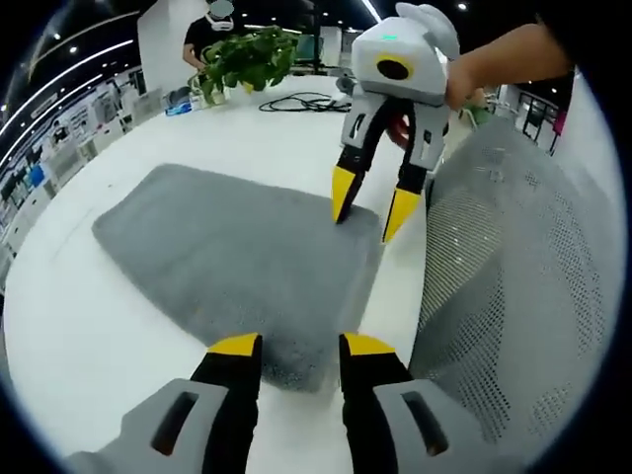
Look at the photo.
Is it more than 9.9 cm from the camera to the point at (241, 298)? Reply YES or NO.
YES.
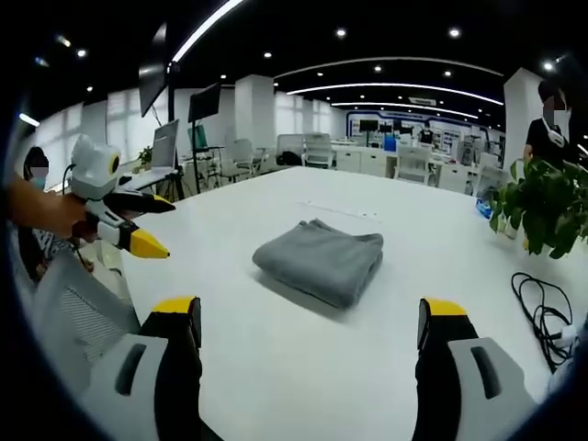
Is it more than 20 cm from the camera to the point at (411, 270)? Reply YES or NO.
YES.
